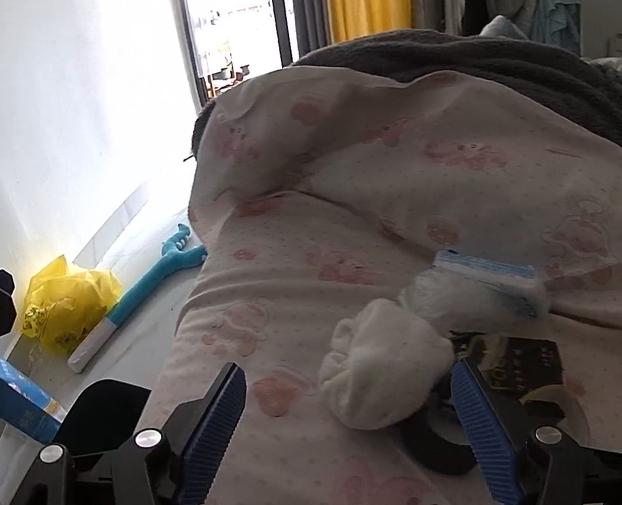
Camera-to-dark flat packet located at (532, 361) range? The depth is 16.4 centimetres.
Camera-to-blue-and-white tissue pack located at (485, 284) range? The depth is 18.7 centimetres.
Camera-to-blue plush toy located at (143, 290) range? The depth is 100.6 centimetres.
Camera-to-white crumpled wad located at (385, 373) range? The depth is 14.4 centimetres.
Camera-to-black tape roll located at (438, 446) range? The depth is 14.0 centimetres.
